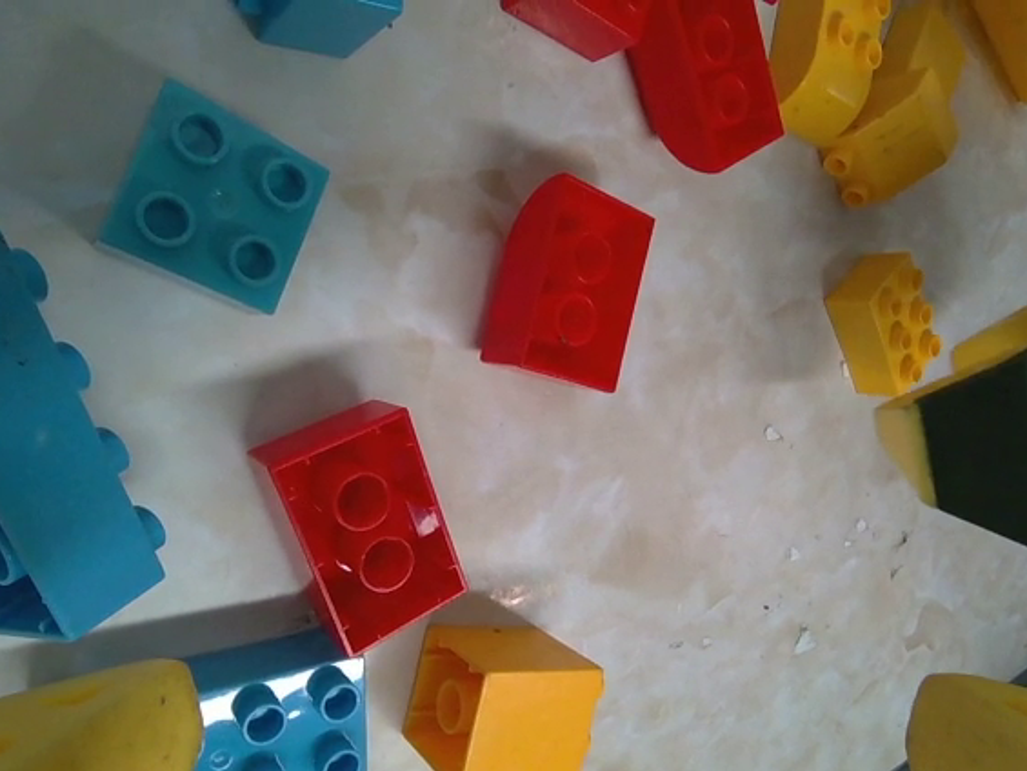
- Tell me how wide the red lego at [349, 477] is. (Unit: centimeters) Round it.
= 3
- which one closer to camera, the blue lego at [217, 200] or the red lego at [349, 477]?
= blue lego
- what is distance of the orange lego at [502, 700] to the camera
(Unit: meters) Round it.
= 0.17
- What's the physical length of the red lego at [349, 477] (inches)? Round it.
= 2
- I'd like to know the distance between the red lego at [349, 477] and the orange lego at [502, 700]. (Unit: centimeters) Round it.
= 7
